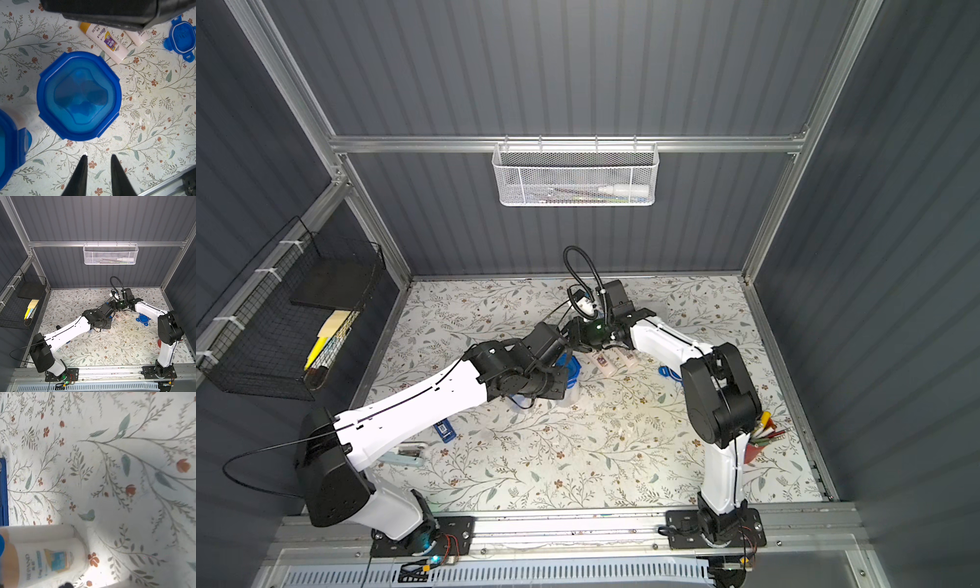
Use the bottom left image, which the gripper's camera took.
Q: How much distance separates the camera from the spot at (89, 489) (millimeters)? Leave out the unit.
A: 286
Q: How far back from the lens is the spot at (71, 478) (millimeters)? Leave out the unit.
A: 307
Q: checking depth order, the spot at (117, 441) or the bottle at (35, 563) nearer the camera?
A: bottle at (35, 563)
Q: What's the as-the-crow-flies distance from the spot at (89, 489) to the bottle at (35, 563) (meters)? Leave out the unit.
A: 0.114
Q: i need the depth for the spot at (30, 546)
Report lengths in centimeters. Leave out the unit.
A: 22.0
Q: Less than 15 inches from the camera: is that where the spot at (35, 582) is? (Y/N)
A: Y
